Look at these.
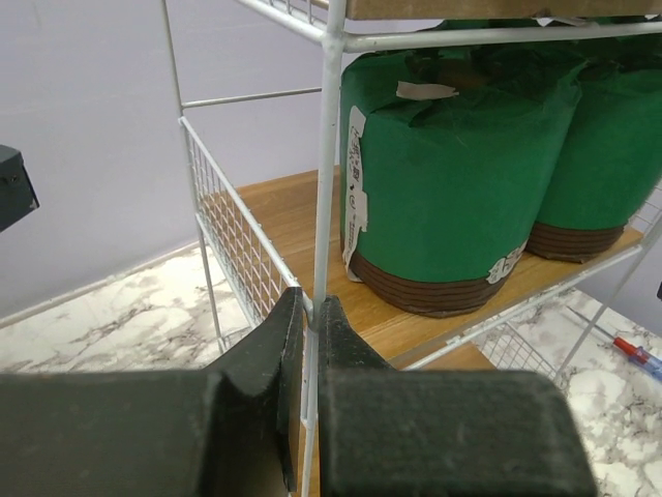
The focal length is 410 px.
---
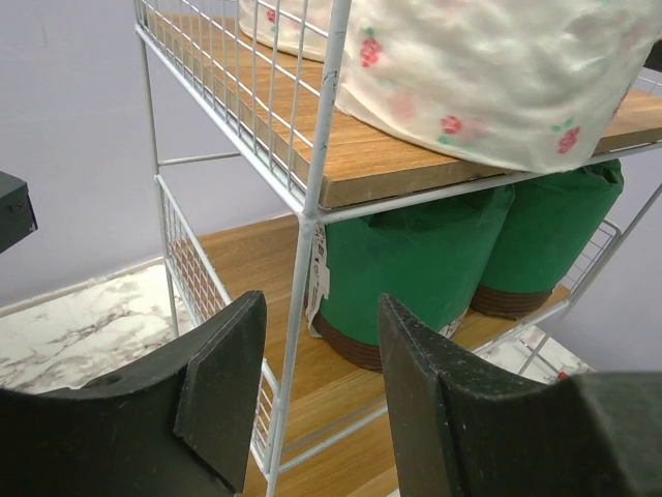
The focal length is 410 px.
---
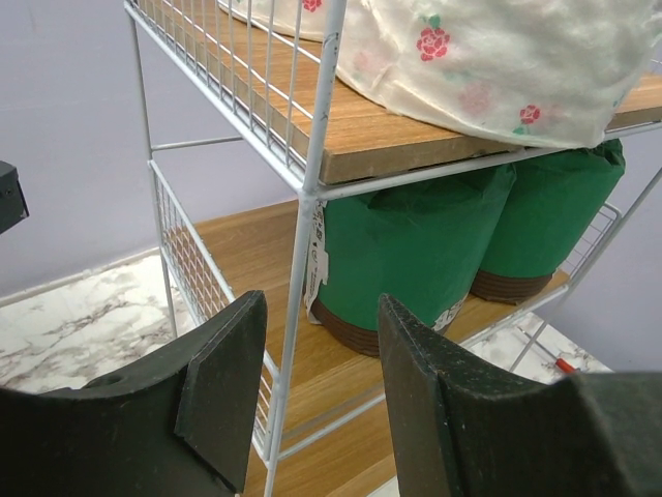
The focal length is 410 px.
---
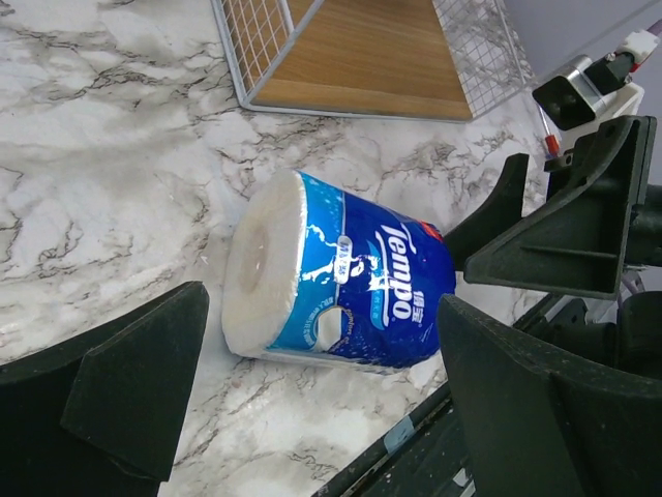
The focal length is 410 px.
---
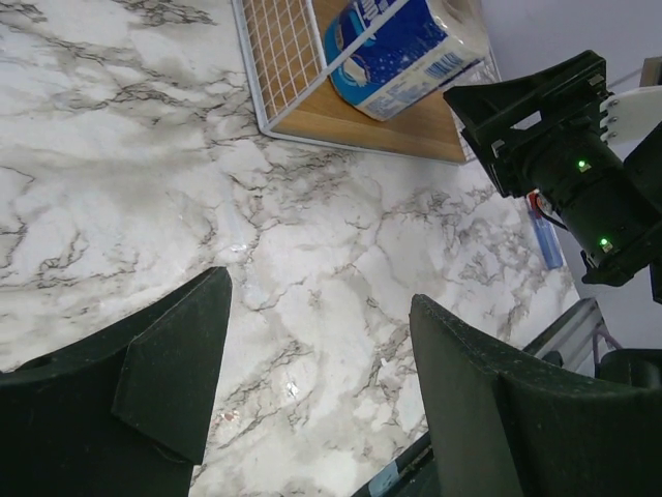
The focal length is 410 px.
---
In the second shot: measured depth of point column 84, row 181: 52.9 centimetres
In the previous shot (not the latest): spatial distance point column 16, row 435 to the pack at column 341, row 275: 14.9 centimetres
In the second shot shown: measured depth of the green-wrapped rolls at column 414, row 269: 20.8 centimetres
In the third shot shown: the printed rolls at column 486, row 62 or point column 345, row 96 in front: the printed rolls at column 486, row 62
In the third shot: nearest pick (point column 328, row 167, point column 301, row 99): point column 328, row 167
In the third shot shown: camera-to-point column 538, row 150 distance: 15.9 centimetres
